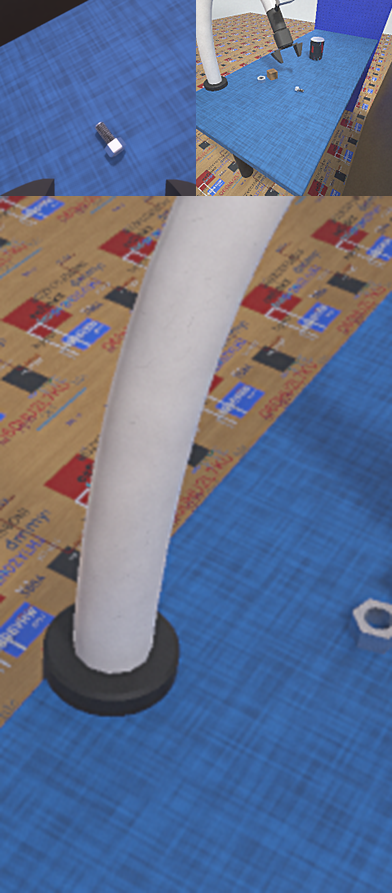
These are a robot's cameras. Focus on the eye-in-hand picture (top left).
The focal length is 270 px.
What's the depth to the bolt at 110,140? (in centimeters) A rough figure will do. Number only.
29
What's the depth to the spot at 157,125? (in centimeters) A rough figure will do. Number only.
30
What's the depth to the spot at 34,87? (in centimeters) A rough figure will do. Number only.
33
